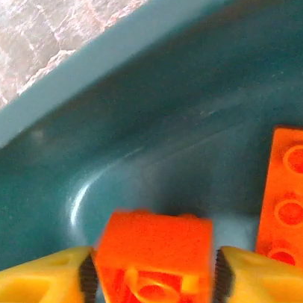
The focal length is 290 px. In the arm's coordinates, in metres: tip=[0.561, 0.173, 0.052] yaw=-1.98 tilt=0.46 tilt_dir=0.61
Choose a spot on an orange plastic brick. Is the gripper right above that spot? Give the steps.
Orange plastic brick: pixel (152, 245)
Spot straight below the gripper: (156, 259)
Gap right in the image ≈ 0.001 m
Gap up in the image ≈ 0.008 m
Image right, in the arm's axes = (cos(yaw), sin(yaw)) = (cos(-1.98), sin(-1.98)) = (-0.398, -0.917)
Image up, in the arm's axes = (-sin(yaw), cos(yaw)) = (0.917, -0.398)
Move = gap right · image right + gap up · image up = 0.001 · (-0.398, -0.917) + 0.008 · (0.917, -0.398) = (0.007, -0.004) m
New position = tip + move = (0.561, 0.173) + (0.007, -0.004) = (0.568, 0.169) m
Length of the move = √(0.007² + (-0.004)²) = 0.008 m
Lined up (within 0.02 m)? 0.008 < 0.02, so yes
